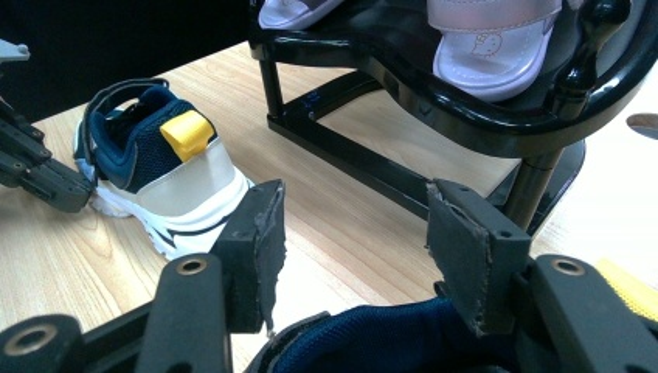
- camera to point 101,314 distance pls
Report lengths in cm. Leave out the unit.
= 21.8
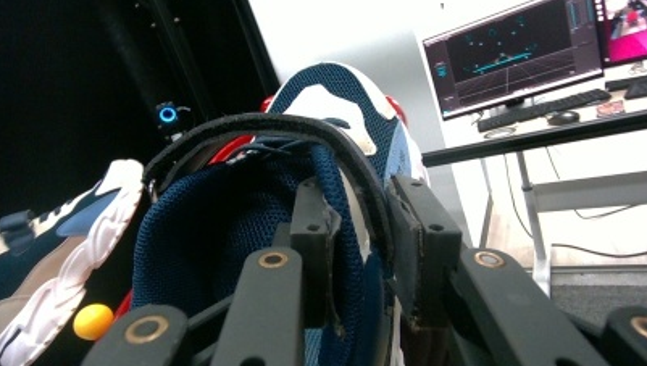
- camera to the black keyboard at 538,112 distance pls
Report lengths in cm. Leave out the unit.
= 133.0
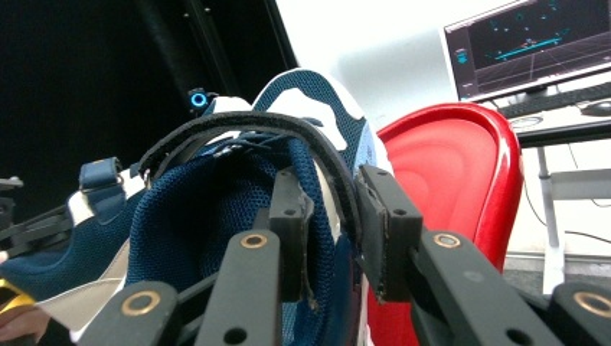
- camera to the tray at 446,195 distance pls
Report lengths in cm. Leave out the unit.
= 21.5
